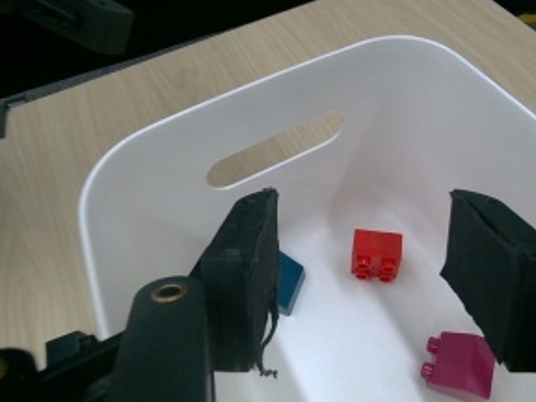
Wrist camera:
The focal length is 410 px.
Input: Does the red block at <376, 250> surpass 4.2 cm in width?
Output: no
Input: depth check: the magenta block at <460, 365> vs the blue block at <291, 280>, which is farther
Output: the blue block
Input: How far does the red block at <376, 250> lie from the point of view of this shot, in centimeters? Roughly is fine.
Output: roughly 26 cm
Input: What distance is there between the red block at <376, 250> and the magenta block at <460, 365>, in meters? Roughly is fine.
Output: roughly 0.08 m
